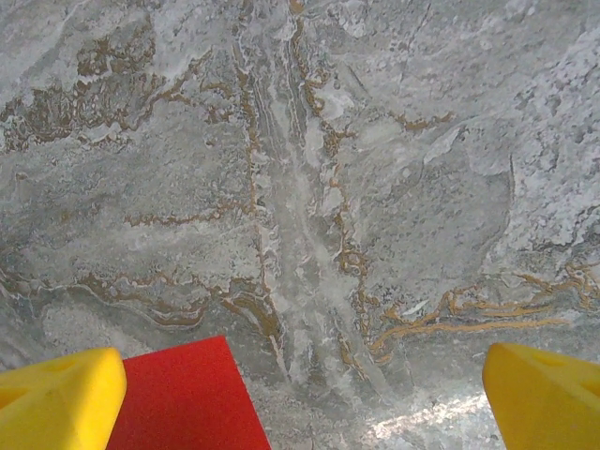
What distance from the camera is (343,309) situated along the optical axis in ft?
0.474

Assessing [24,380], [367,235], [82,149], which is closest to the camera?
[24,380]

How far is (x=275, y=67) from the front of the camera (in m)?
0.137

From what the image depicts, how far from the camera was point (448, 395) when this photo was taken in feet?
0.441

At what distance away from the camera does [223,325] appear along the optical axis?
0.555 feet

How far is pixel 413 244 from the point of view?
129 millimetres

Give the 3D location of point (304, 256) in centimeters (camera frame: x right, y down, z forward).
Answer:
(0.1, 1.2, 14.7)

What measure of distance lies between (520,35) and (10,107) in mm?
242

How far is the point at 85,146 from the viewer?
7.17 inches

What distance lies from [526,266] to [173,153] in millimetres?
144

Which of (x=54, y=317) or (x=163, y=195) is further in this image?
(x=54, y=317)

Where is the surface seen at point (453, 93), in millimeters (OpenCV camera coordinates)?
(48, -42, 116)

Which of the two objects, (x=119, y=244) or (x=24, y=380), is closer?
(x=24, y=380)

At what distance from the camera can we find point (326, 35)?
0.127m

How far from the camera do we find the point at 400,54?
0.391ft

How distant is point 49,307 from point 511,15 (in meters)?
0.266

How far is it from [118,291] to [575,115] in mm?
207

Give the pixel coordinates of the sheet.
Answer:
(182, 397)
